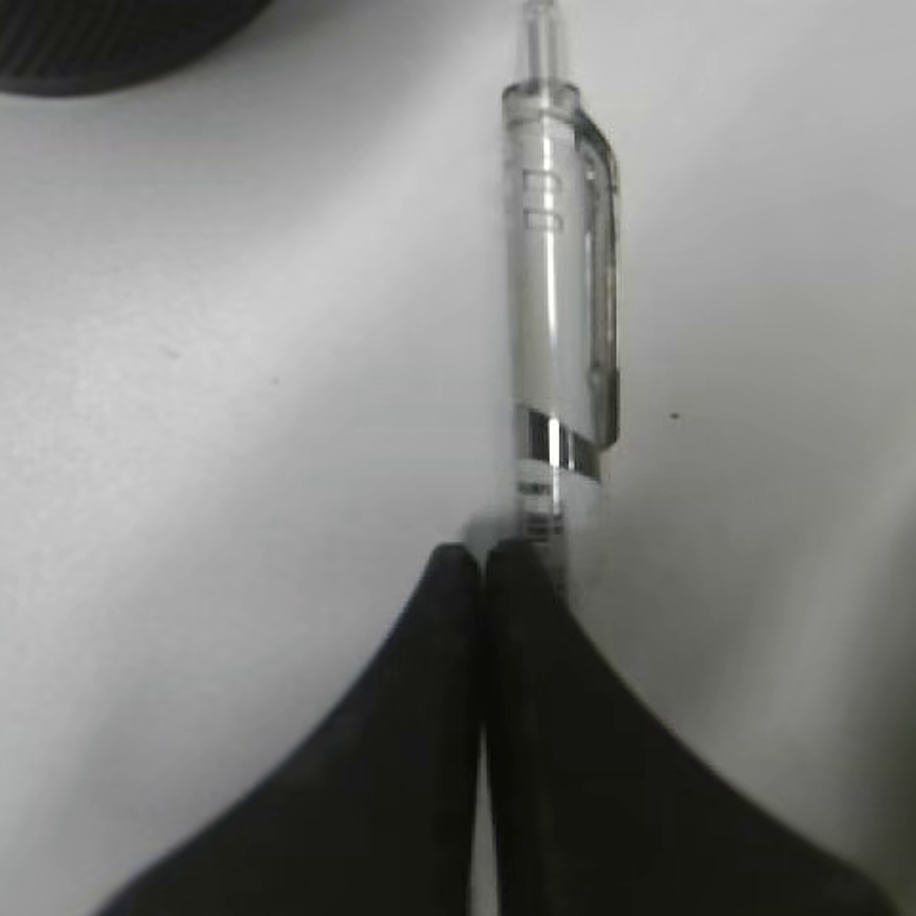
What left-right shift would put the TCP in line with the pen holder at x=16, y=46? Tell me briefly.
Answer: About 5.1 centimeters left.
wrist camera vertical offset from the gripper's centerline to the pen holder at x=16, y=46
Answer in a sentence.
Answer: That's 6.8 centimeters up, gripper frame.
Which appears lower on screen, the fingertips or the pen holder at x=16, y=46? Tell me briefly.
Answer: The fingertips are lower in the picture.
